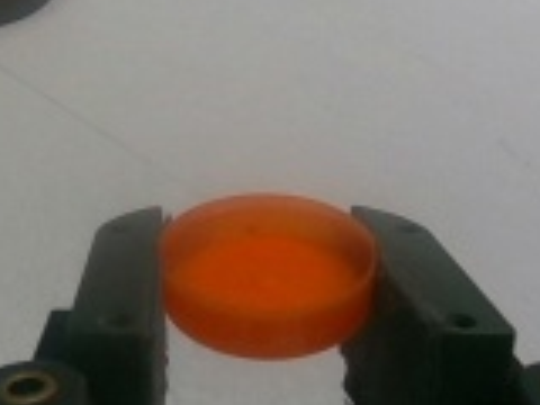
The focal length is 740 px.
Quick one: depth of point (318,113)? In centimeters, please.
23.5
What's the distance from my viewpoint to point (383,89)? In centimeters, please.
25.0
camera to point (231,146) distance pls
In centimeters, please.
21.7
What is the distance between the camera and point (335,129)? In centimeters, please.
23.1
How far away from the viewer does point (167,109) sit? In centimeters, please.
22.5
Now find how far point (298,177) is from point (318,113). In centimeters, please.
3.1
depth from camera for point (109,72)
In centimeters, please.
23.3
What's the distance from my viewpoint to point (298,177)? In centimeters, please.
21.2
